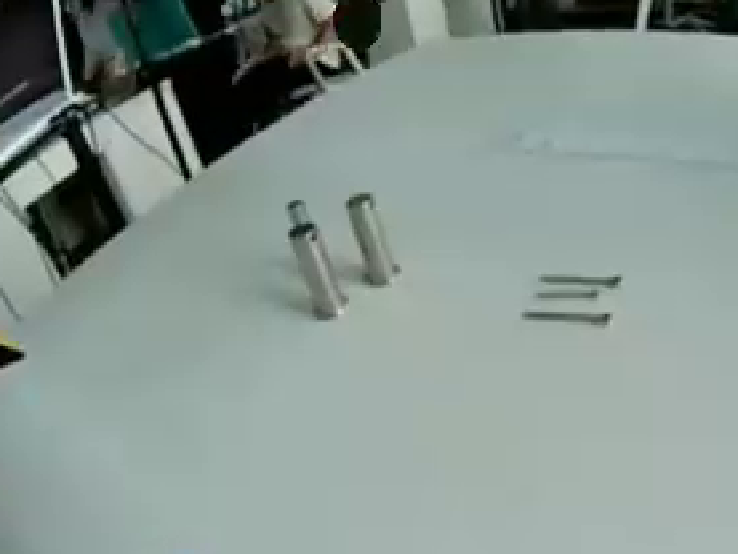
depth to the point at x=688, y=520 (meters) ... 0.190
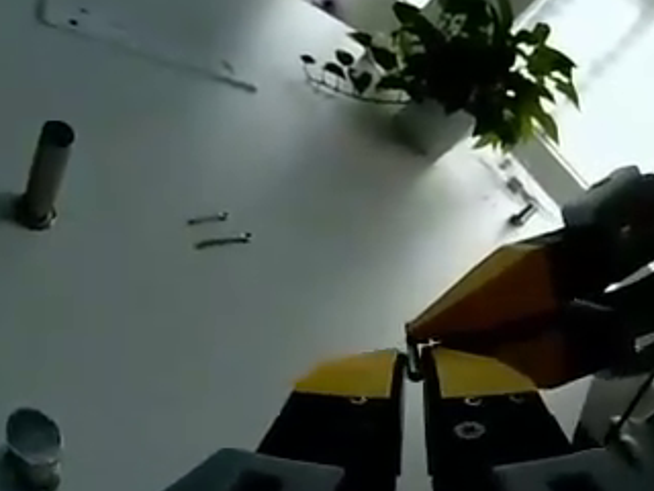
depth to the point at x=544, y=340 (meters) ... 0.123
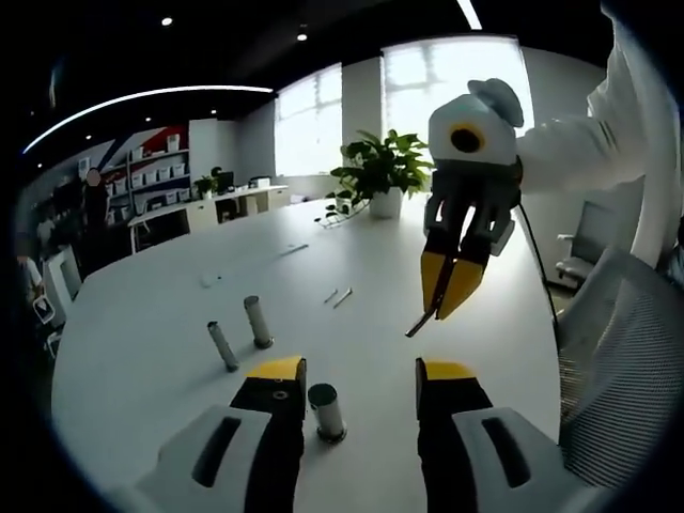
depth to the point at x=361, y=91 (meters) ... 2.375
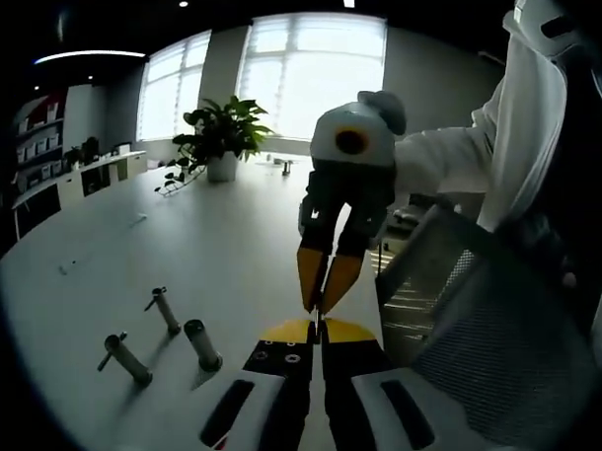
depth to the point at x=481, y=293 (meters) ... 0.164
